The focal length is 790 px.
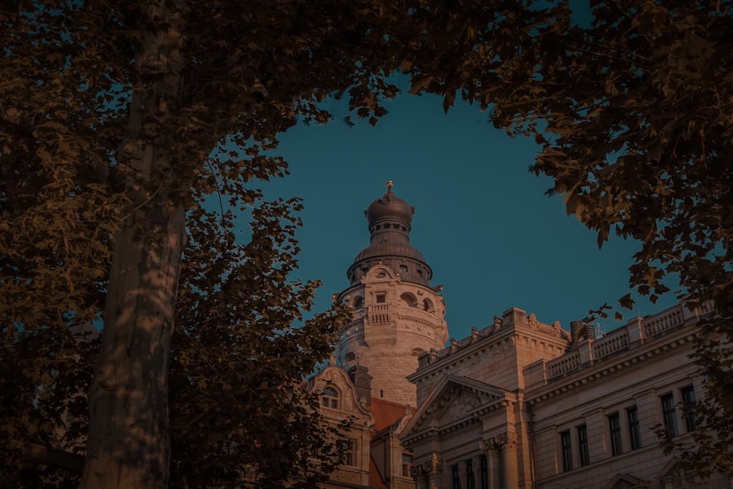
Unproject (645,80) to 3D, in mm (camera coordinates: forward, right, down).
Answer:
(8241, 2947, -1735)

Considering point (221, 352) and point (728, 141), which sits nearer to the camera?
point (728, 141)

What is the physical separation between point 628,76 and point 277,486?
10838 millimetres

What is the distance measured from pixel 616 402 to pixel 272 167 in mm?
25189

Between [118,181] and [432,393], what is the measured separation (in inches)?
1317

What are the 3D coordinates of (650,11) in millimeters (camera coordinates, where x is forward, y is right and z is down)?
(7164, 2600, -2137)

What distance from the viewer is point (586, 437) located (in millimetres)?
34771

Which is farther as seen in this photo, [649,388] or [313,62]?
[649,388]

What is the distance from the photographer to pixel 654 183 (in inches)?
387

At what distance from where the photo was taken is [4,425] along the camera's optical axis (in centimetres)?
1188

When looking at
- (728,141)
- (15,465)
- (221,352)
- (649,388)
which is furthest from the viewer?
(649,388)

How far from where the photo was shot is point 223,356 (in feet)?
46.4

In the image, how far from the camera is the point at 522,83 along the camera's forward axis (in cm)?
847

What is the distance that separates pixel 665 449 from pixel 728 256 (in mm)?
8664

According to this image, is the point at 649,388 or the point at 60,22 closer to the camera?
the point at 60,22

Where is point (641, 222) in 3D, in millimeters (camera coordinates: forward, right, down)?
(10303, 3632, -295)

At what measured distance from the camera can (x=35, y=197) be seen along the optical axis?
1197 centimetres

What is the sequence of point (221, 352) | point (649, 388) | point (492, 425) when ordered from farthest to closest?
point (492, 425)
point (649, 388)
point (221, 352)

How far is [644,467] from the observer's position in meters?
31.3

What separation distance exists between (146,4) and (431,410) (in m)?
35.0

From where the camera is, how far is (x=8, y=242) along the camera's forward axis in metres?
10.5

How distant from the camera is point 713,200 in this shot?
1010 cm

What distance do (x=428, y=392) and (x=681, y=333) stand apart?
737 inches
